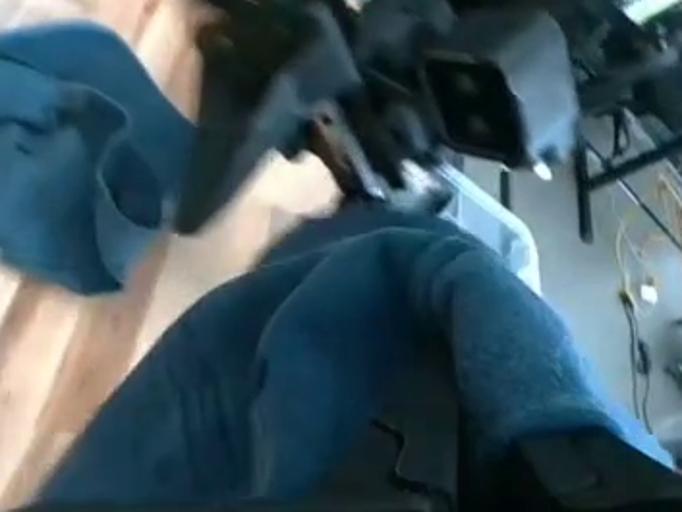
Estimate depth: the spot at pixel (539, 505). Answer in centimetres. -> 5.9 centimetres
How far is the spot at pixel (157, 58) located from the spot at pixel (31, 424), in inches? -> 13.2 inches
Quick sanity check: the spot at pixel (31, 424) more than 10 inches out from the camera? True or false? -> true
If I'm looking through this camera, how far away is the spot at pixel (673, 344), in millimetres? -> 3579 millimetres
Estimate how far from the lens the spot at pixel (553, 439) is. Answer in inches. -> 2.6 inches
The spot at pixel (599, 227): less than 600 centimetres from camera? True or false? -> true
